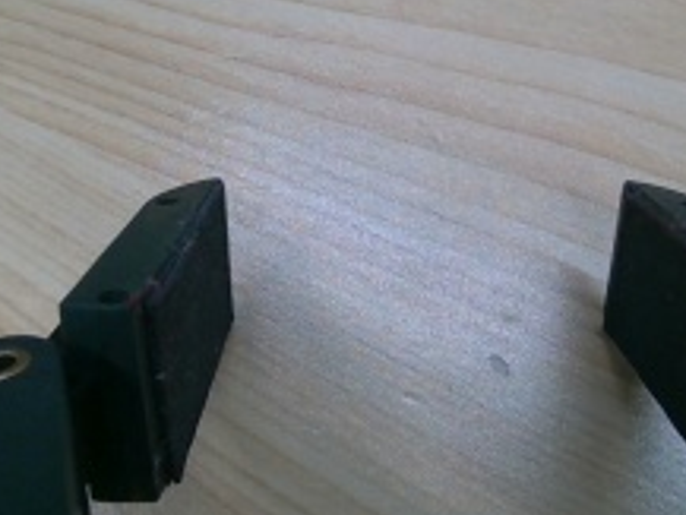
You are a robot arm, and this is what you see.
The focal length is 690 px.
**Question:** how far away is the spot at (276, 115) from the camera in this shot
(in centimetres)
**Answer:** 12.5 centimeters

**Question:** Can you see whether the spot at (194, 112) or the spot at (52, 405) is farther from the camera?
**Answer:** the spot at (194, 112)

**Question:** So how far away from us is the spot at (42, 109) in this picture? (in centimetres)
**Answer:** 12.7 centimeters

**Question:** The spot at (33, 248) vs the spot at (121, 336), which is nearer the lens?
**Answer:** the spot at (121, 336)

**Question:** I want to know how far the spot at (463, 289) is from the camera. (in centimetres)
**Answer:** 11.0 centimeters

